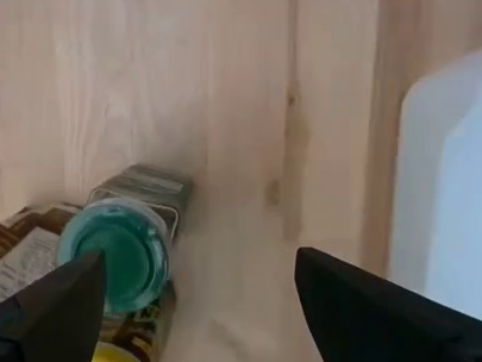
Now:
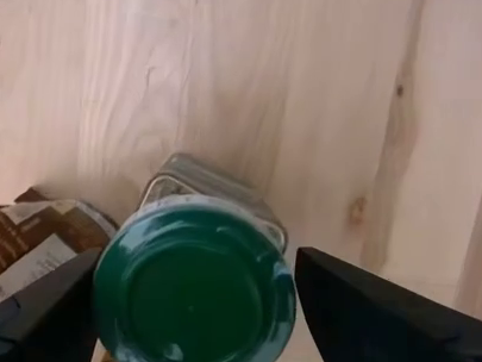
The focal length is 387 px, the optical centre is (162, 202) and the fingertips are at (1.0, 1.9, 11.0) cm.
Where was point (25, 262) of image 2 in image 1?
[19, 247]
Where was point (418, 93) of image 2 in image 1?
[305, 103]
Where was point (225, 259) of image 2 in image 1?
[121, 233]
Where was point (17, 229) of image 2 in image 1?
[9, 230]
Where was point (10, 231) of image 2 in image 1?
[4, 232]
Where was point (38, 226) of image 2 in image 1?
[25, 225]
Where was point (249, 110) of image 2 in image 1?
[182, 129]
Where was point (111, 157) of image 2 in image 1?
[87, 170]
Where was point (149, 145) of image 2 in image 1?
[114, 159]
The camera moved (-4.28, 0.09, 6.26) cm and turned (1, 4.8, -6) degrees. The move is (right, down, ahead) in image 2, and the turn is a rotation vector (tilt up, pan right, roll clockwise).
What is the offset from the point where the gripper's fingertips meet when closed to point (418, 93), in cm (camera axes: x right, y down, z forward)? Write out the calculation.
Match in image 1: (305, 103)
Lens distortion: small
Corrected for the turn = (305, 103) rotated by (-1, -4.8, 6) degrees = (278, 126)
Shift in x = 278 - 418 = -140 px
Pixels from centre = 278 - 162 = 116 px
Depth = (focal length · move right - pixels from centre · move ahead) / shift = (387 · (-4.28) - 116 · 6.26) / (-140) = (-1656.36 - 726.16) / (-140) = -2382.52 / (-140) = 17.0 cm
Right of the camera = (x - centre x) · depth / focal length = (418 - 162) · 17.0 / 387 = 11.2 cm
Down from the camera = (y - centre y) · depth / focal length = (93 - 202) · 17.0 / 387 = -4.8 cm
Offset = (right, down, depth) - fingertips = (11.2, -4.8, 17.0) - (1.0, 1.9, 11.0) = (10.2, -6.7, 6.0) cm
If I closed now, would that point be between the fingertips? no
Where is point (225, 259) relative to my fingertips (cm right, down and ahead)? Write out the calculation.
Match in image 1: (121, 233)
Lens distortion: small
Corrected for the turn = (121, 233) rotated by (-1, -4.8, 6) degrees = (84, 234)
Shift in x = 84 - 225 = -141 px
Pixels from centre = 84 - 162 = -78 px
Depth = (focal length · move right - pixels from centre · move ahead) / shift = (387 · (-4.28) - (-78) · 6.26) / (-141) = (-1656.36 - (-488.28)) / (-141) = -1168.08 / (-141) = 8.3 cm
Right of the camera = (x - centre x) · depth / focal length = (225 - 162) · 8.3 / 387 = 1.4 cm
Down from the camera = (y - centre y) · depth / focal length = (259 - 202) · 8.3 / 387 = 1.2 cm
Offset = (right, down, depth) - fingertips = (1.4, 1.2, 8.3) - (1.0, 1.9, 11.0) = (0.4, -0.7, -2.7) cm
If I closed now, would that point be between the fingertips? maybe
